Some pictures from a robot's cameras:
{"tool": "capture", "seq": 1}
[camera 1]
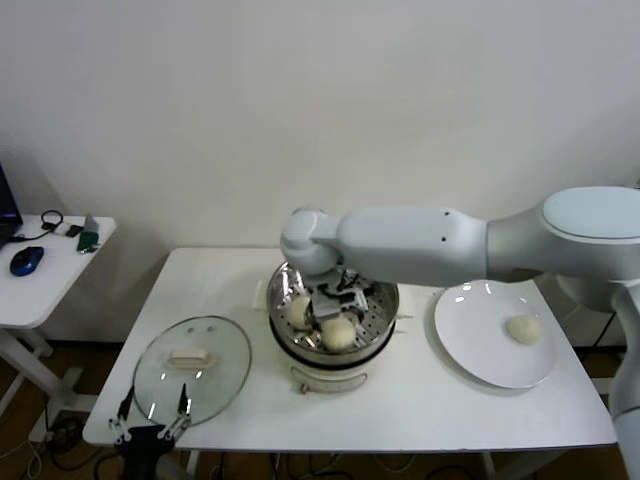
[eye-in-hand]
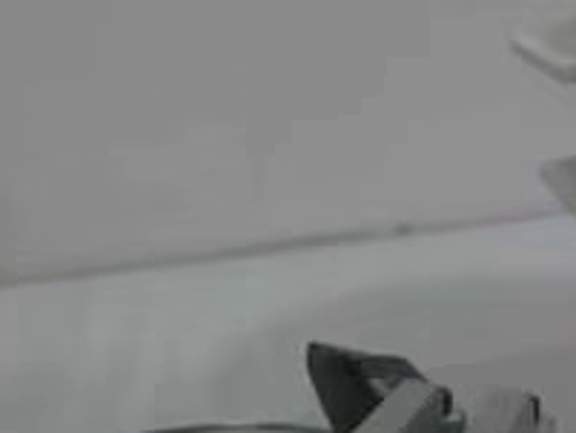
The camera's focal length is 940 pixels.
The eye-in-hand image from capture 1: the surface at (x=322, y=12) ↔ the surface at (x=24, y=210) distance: 296 millimetres
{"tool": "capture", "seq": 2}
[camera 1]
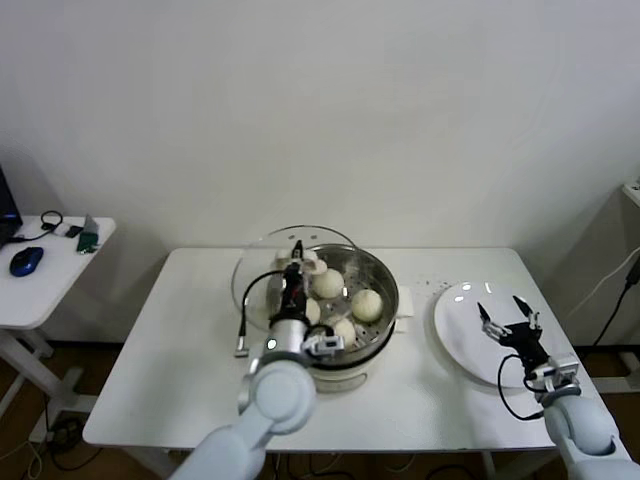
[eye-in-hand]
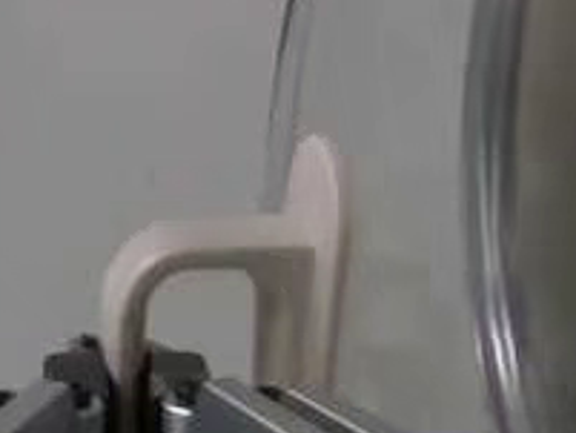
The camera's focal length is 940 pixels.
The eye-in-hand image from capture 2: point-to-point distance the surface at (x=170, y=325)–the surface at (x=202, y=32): 178 millimetres
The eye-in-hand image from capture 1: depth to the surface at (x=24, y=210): 786 millimetres
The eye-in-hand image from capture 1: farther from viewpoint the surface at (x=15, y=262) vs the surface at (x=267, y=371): the surface at (x=15, y=262)
